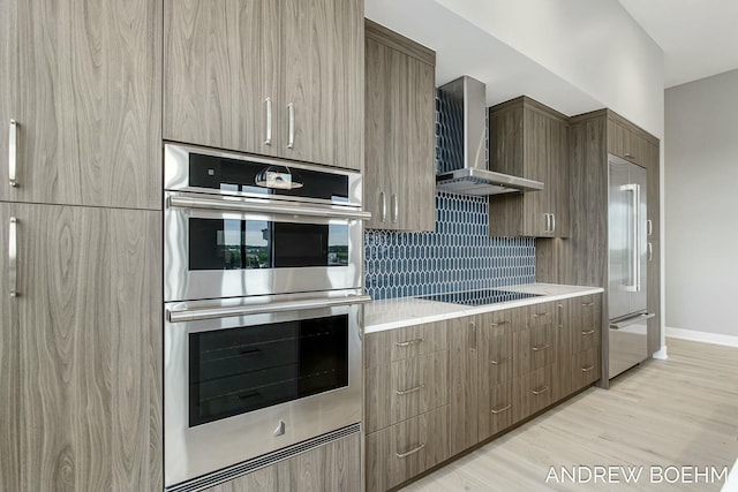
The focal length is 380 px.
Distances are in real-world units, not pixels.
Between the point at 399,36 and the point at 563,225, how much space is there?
97.1 inches

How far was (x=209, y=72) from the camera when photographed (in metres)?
1.27

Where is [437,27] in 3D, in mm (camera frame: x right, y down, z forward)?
(389, -1241, 2141)

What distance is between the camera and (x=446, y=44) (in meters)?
2.32

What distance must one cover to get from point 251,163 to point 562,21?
271 cm

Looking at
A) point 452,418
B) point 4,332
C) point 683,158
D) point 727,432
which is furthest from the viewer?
point 683,158

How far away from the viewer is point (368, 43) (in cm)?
210

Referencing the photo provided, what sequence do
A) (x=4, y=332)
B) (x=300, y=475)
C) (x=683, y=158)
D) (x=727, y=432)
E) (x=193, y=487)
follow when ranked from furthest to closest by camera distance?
(x=683, y=158)
(x=727, y=432)
(x=300, y=475)
(x=193, y=487)
(x=4, y=332)

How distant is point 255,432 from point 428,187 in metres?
1.68

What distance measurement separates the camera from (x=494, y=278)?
11.2 feet

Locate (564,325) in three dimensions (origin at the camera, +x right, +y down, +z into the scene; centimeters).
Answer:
(157, 64, 304)

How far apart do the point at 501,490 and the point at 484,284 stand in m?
1.67

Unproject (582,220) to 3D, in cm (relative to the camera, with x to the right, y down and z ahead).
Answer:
(205, -24, 362)

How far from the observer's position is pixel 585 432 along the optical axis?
262 cm

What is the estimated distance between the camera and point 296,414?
147cm

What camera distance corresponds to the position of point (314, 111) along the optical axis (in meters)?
1.53

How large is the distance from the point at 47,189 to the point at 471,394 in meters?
2.20

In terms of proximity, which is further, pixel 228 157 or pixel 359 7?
pixel 359 7

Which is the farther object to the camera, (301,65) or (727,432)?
(727,432)

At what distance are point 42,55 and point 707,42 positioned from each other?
5.81m

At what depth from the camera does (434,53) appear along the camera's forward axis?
2414 mm

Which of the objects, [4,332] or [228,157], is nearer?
[4,332]

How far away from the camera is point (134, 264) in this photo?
1.14 meters
